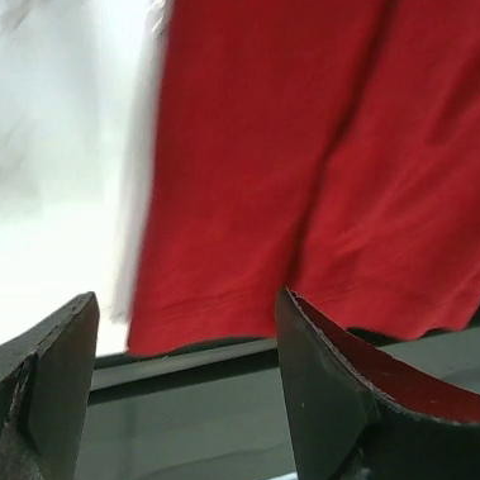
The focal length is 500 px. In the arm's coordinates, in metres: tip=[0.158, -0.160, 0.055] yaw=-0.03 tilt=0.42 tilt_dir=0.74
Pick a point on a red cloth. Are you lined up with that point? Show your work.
Red cloth: pixel (375, 108)
Spot straight below the gripper: (145, 222)
Gap right in the image ≈ 0.090 m
Gap up in the image ≈ 0.036 m
Image right, in the arm's axes = (cos(yaw), sin(yaw)) = (cos(-0.03), sin(-0.03)) = (1.000, -0.030)
Image up, in the arm's axes = (-sin(yaw), cos(yaw)) = (0.030, 1.000)
Move = gap right × image right + gap up × image up = 0.090 × (1.000, -0.030) + 0.036 × (0.030, 1.000) = (0.091, 0.033) m
Goal = tip + move = (0.158, -0.160) + (0.091, 0.033) = (0.249, -0.127) m
Distance to move = √(0.091² + 0.033²) = 0.097 m
Lined up (within 0.02 m)? 0.097 ≥ 0.02, so no
